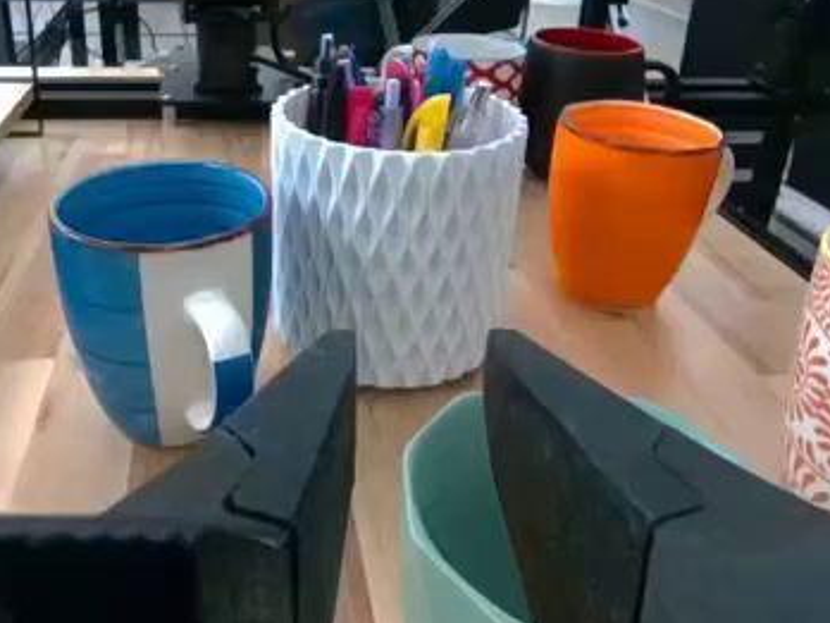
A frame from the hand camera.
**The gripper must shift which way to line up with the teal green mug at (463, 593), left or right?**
right

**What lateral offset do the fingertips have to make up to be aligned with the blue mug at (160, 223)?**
left by 10.1cm

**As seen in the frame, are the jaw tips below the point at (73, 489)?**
no

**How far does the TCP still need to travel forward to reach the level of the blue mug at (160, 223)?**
roughly 23.1cm

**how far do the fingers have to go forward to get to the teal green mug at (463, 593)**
roughly 2.4cm

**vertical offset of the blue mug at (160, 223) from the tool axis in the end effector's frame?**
down by 6.0cm

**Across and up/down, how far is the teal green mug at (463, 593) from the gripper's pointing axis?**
right by 1.0cm / down by 6.5cm

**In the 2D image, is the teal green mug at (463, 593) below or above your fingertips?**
below

